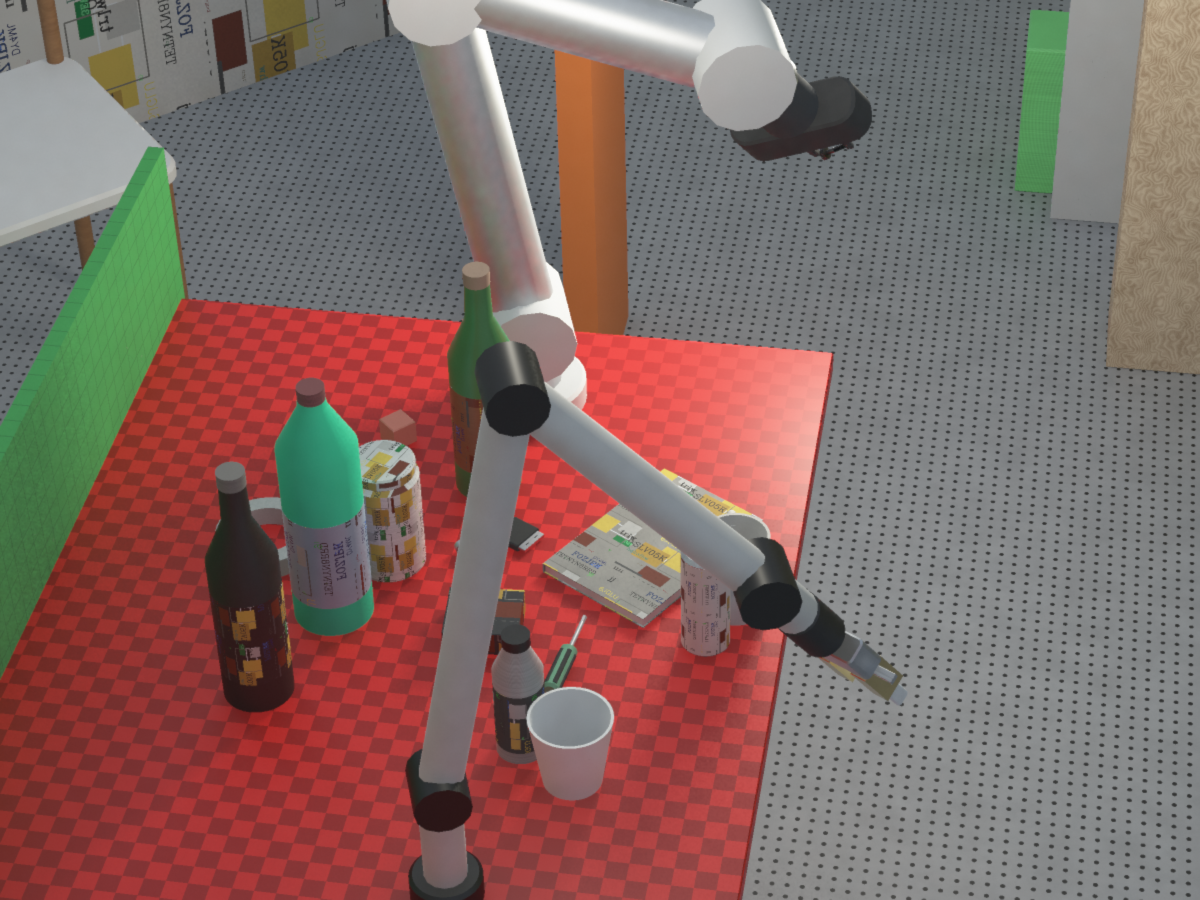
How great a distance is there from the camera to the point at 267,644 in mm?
2949

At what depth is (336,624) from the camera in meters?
3.083

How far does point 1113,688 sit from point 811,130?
126.5 cm

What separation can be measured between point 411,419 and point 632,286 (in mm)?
1555

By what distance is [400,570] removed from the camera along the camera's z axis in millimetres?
3143

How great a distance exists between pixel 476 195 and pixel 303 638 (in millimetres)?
530

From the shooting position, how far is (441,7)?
2991 mm

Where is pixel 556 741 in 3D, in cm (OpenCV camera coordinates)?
(-4.5, 30.0, 292.3)

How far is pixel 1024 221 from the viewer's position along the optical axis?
497.0 centimetres

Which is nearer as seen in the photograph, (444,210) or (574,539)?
(574,539)

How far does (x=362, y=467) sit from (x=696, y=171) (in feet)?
7.023

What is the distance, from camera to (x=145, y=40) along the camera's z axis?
17.025ft

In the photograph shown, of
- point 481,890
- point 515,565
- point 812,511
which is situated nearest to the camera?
point 481,890

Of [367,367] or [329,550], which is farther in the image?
[367,367]

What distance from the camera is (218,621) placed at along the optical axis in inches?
115.64

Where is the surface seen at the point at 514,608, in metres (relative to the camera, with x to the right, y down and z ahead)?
(-0.093, 0.172, 3.076)

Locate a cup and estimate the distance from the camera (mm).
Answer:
[571, 740], 2927 mm

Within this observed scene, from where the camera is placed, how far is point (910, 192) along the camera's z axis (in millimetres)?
5047

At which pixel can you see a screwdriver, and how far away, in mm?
[563, 662], 3023 mm
